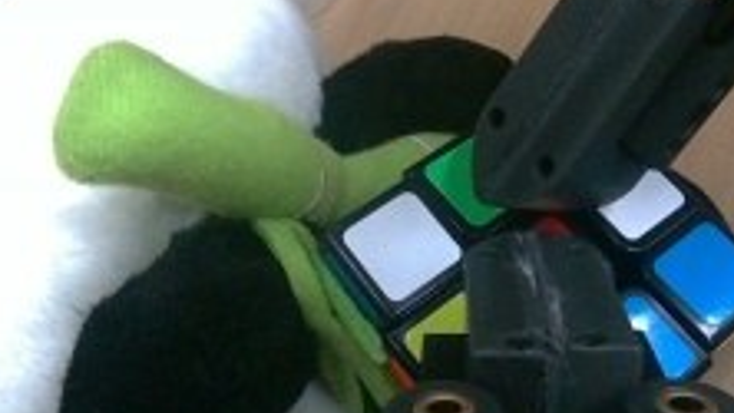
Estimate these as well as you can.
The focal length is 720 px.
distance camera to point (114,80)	3.9 inches
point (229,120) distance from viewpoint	4.3 inches
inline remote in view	No
